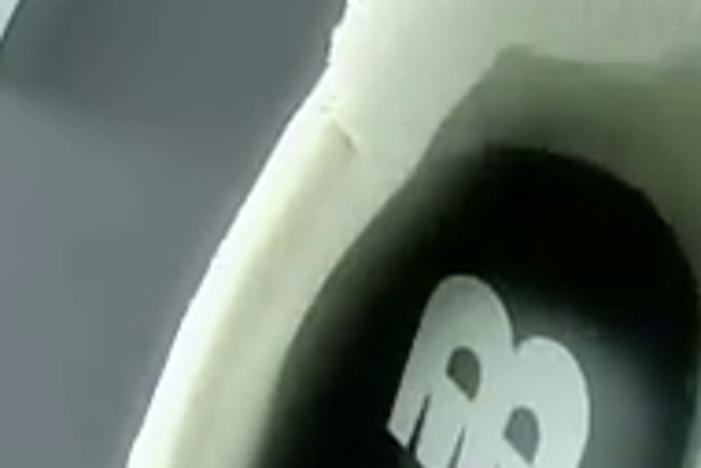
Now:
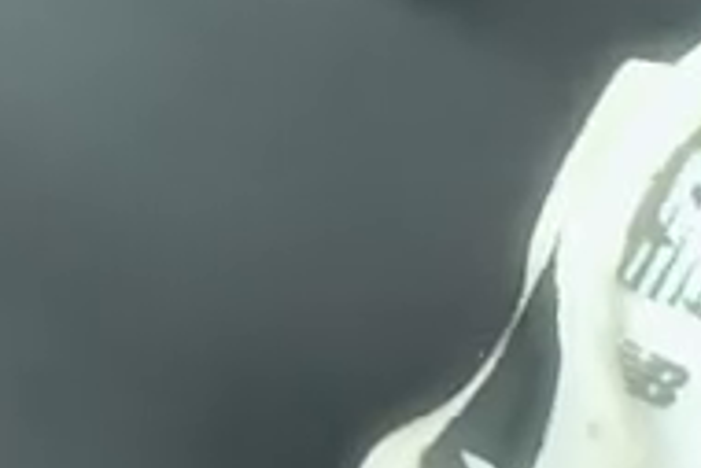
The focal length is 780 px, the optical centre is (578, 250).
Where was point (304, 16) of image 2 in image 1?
out of view
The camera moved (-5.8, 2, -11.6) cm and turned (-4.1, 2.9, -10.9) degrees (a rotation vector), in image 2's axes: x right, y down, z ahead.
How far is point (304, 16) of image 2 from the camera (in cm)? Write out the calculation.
Match in image 1: out of view, so can't triangulate
Depth by eye: about 24.7 cm
